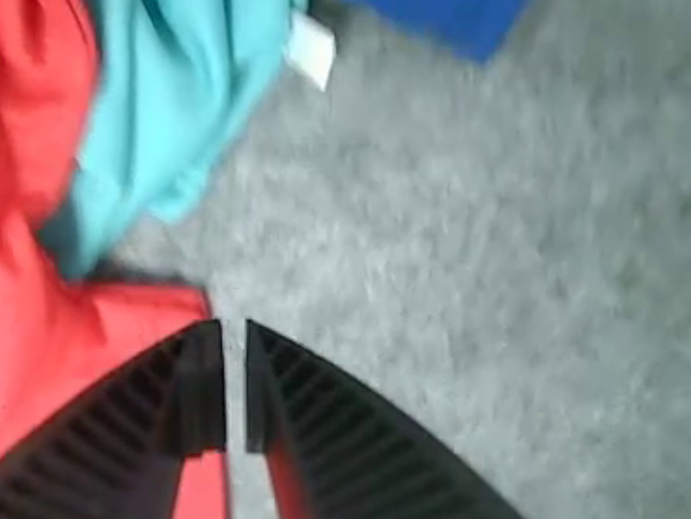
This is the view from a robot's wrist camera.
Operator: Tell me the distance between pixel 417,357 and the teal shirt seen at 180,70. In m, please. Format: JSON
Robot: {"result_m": 0.103}
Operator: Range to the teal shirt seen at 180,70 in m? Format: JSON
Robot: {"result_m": 0.190}
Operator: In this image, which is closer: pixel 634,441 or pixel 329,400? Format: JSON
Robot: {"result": "pixel 329,400"}
